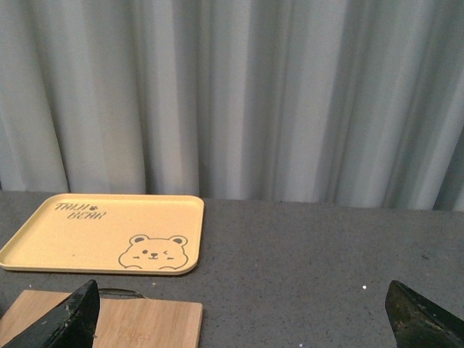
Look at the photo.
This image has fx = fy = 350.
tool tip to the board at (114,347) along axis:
17.8cm
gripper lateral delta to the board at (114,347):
left: 10.9cm
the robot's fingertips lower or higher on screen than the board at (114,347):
higher
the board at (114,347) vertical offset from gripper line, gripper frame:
down: 24.9cm
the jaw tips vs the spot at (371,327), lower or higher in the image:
higher
